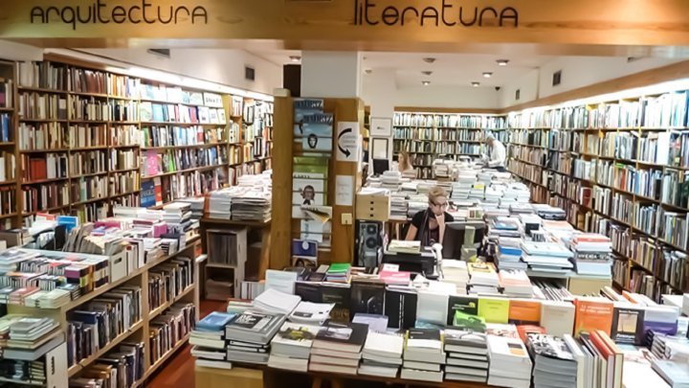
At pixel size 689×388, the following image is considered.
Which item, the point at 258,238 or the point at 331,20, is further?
the point at 258,238

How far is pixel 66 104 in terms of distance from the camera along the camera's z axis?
562 centimetres

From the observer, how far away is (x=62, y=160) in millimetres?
5660

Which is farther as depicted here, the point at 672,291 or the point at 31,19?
the point at 672,291

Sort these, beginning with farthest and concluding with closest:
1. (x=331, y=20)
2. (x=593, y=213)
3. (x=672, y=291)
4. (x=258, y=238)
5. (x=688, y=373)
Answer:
(x=593, y=213), (x=258, y=238), (x=672, y=291), (x=331, y=20), (x=688, y=373)

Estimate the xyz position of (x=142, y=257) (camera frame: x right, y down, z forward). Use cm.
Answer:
(-138, 43, 367)

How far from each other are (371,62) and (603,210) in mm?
4753

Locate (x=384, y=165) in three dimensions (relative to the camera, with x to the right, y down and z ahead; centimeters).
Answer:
(73, -53, 991)

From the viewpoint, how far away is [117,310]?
3.45 m

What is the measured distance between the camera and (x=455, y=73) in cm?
1134

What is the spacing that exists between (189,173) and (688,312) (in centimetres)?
726

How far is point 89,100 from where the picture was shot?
605 centimetres

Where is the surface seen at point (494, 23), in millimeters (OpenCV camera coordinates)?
(989, -1125, 3551)

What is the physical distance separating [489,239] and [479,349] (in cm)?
218

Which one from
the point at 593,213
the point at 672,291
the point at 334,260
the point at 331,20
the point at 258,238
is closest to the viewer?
the point at 331,20

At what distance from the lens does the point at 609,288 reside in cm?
357

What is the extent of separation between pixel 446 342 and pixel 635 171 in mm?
4661

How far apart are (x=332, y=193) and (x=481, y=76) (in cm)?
863

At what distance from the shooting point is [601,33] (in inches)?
136

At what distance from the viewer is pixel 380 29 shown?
12.0 feet

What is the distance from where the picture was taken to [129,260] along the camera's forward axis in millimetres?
3529

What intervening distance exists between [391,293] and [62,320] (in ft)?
5.86

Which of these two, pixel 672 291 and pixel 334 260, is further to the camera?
pixel 672 291
